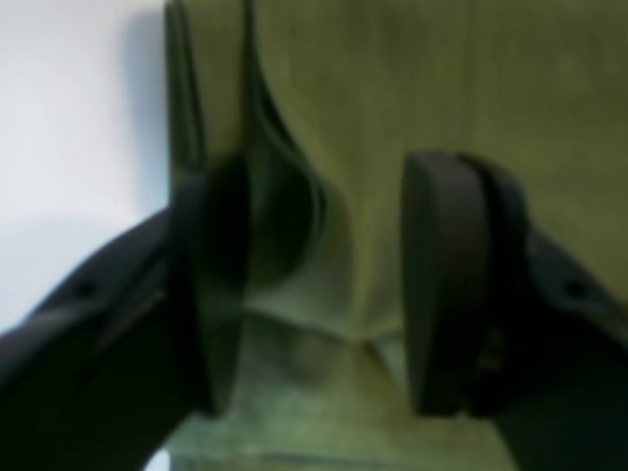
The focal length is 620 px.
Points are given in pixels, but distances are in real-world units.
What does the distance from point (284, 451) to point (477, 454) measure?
0.138 ft

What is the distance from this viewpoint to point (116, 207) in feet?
0.466

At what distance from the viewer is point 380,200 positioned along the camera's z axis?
0.435 feet

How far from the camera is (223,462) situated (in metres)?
0.127

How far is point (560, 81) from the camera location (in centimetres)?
15.6

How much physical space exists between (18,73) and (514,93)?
0.117 meters

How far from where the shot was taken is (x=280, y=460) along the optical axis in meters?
0.129

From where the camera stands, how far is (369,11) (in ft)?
0.478

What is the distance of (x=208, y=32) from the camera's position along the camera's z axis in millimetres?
131

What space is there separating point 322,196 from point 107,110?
54mm

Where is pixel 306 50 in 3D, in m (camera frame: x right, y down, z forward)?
(-0.001, -0.040, 0.135)

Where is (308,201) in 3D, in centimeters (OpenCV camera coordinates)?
(-0.1, -0.7, 12.7)

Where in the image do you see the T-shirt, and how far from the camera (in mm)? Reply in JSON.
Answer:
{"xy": [626, 99], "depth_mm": 159}

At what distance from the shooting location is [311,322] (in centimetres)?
12.9

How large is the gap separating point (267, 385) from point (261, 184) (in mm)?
41
